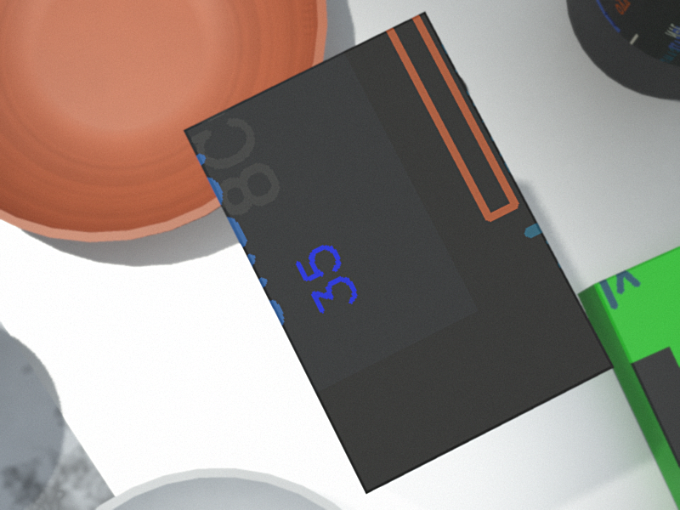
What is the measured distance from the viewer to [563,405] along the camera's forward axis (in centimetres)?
46.4

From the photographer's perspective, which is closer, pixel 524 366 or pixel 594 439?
pixel 524 366

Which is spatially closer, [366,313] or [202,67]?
[366,313]

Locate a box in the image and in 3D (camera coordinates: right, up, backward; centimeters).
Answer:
(397, 252), at (1.3, 0.1, -31.0)

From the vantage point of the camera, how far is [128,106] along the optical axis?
47.4 cm

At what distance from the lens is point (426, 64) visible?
1.035 ft

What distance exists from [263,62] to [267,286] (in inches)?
6.95

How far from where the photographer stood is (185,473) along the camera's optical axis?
1.390 feet

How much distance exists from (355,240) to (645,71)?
0.183m

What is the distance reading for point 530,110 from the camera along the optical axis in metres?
0.477

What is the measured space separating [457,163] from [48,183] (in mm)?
195

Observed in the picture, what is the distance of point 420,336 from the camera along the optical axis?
30.7 cm

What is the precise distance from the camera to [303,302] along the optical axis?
308 mm

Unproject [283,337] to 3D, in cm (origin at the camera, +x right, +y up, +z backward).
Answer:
(-1.9, -2.8, -46.7)

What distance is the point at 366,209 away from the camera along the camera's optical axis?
311mm

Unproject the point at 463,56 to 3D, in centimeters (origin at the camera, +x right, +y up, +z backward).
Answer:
(4.3, 6.9, -48.0)

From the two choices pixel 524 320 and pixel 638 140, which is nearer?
pixel 524 320
